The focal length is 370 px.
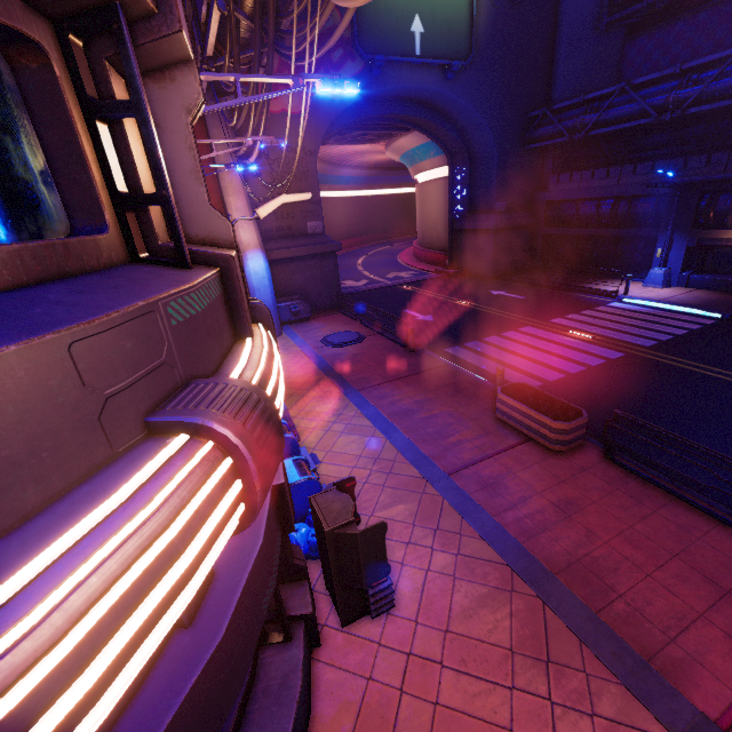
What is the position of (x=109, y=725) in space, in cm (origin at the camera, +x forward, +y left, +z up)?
(218, 153, -214)

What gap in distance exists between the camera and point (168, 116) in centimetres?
306

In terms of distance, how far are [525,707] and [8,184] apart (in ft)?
22.7

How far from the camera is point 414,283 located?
29.4 meters

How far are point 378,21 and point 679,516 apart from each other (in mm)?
24662

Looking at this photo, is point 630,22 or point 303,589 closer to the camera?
point 303,589

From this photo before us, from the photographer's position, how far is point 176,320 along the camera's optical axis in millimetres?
2266

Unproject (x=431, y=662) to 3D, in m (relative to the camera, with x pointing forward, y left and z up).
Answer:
(4.96, -0.89, -4.03)

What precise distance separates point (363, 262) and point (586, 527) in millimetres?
39588

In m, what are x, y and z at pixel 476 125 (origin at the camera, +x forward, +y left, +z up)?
(24.95, -7.52, 16.41)

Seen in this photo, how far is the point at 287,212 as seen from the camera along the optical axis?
20.8m

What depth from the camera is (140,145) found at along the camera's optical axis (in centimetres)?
297

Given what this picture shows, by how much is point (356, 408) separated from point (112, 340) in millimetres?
9798

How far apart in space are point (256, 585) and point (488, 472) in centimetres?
630

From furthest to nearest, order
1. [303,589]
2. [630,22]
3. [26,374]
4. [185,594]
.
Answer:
1. [630,22]
2. [303,589]
3. [185,594]
4. [26,374]

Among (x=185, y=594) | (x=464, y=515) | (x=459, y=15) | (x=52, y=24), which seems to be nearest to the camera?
(x=185, y=594)

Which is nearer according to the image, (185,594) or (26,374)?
(26,374)

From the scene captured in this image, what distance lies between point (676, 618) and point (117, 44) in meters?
8.83

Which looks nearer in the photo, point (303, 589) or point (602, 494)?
point (303, 589)

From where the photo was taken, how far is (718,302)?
58.2ft

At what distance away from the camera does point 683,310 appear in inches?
688

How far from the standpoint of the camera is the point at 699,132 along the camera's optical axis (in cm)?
1861

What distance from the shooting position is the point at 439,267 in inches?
1361
